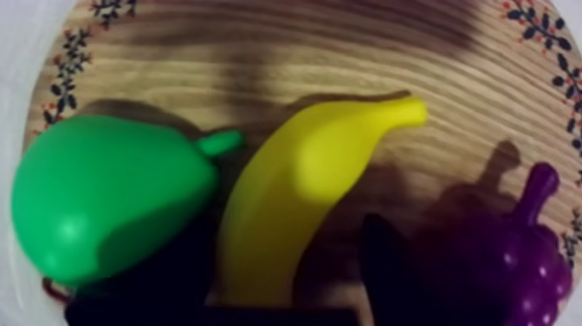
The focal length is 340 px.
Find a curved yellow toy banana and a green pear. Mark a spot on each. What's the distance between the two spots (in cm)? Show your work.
Curved yellow toy banana: pixel (304, 182), depth ≈ 10.3 cm
Green pear: pixel (105, 199), depth ≈ 9.0 cm
Gap across the image ≈ 6.1 cm
Depth gap = 10.3 - 9.0 = 1.3 cm
Straight-line distance = sqrt(gap across the image^2 + depth gap^2) = sqrt(6.1^2 + 1.3^2) = 6.2 cm
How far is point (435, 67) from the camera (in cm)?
12.4
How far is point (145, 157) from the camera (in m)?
0.101
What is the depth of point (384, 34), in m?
0.122
